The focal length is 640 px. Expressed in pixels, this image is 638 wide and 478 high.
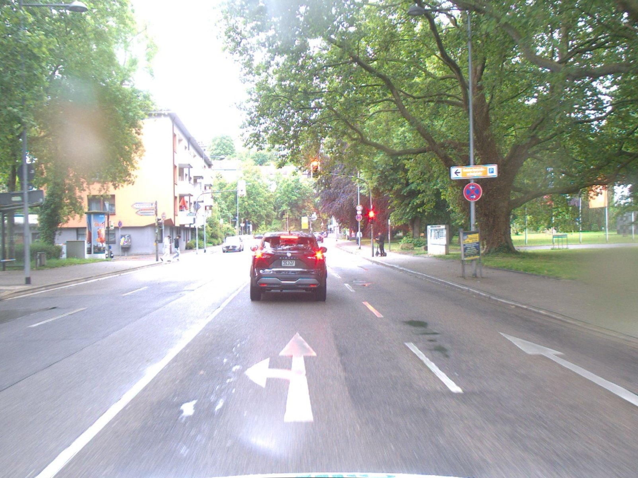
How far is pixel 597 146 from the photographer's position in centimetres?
3066

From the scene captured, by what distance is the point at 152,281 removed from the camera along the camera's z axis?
2314 cm

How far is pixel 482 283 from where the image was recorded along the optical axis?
760 inches

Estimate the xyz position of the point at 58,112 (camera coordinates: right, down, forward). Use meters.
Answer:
(-11.68, -5.41, 28.66)

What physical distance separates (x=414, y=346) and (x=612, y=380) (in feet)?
9.13

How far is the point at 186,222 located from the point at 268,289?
4839cm

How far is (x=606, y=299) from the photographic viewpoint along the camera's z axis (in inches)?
558

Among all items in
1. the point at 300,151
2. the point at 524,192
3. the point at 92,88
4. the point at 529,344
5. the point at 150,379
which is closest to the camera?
the point at 150,379

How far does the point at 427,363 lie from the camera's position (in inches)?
313

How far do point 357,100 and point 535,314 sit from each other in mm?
19573

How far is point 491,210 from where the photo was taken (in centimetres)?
3227

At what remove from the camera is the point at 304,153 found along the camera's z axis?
38.3m

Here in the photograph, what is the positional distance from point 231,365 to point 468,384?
9.28ft

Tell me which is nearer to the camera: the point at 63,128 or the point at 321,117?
the point at 63,128

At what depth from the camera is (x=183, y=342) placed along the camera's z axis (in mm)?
9233

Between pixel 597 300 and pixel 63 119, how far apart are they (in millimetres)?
23252

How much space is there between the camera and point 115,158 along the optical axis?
2984 centimetres

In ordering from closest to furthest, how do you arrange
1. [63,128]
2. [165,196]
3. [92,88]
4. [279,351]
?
1. [279,351]
2. [92,88]
3. [63,128]
4. [165,196]

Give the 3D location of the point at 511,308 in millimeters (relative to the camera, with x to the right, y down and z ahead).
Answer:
(4197, 1432, 14080)

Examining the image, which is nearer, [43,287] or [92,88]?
[43,287]

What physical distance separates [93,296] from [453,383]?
13442 millimetres

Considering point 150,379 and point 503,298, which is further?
point 503,298

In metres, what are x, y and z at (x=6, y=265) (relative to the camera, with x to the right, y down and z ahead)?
(-13.83, 1.14, 28.38)
